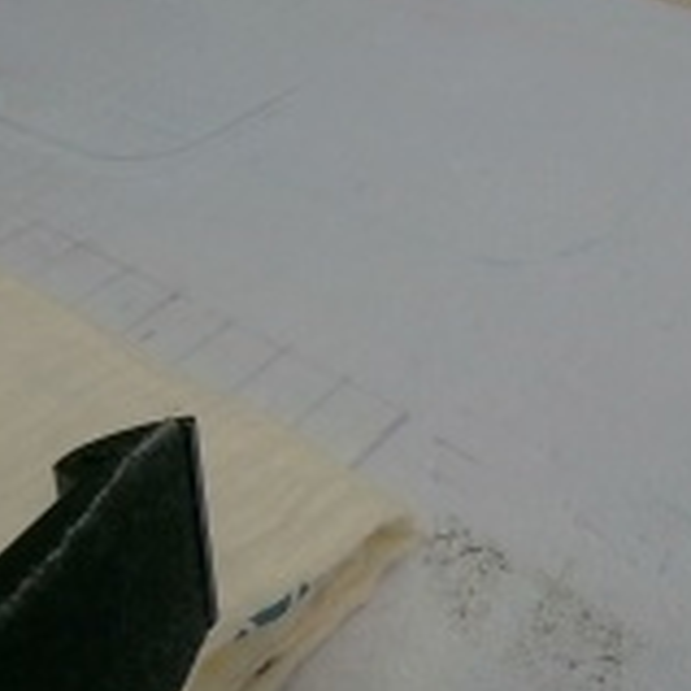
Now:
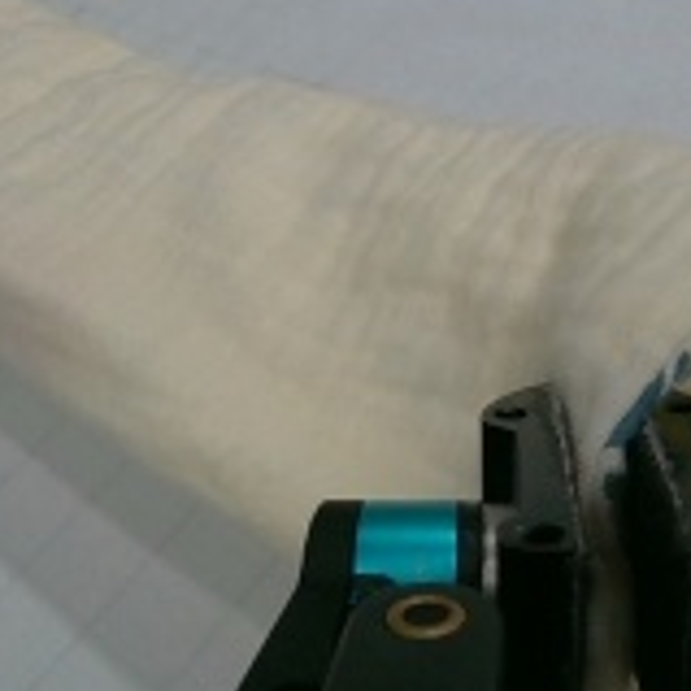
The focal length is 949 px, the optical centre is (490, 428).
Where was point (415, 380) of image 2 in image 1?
hidden
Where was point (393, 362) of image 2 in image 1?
hidden
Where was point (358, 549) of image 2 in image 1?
on the gripper
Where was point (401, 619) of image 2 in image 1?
on the gripper
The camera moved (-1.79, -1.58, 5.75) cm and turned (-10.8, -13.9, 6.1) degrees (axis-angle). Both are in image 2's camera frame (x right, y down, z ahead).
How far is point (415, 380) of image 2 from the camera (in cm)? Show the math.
Same point in image 1: hidden, so can't triangulate
Depth by eye ≈ 13.7 cm
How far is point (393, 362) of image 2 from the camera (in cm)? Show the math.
Same point in image 1: hidden, so can't triangulate
Depth by eye ≈ 14.0 cm
